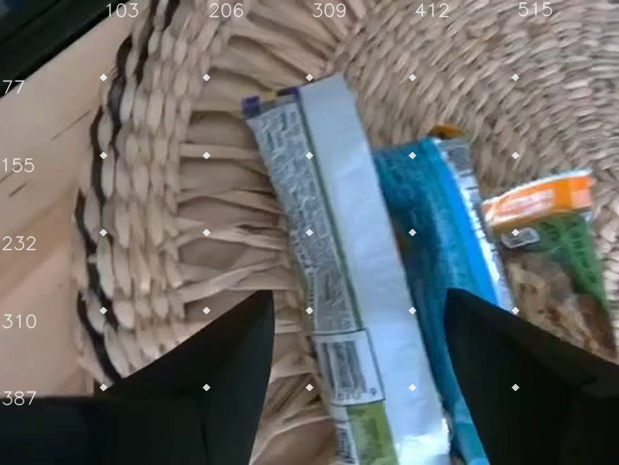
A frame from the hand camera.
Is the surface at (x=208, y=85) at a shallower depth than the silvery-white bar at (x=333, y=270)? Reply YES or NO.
NO

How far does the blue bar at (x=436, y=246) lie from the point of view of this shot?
0.12 m

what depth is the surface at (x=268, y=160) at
0.13 m

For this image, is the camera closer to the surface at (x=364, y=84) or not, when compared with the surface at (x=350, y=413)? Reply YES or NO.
NO

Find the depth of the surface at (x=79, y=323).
0.13 m

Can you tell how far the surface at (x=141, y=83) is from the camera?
0.14 m

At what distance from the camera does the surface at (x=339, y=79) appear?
0.13 m

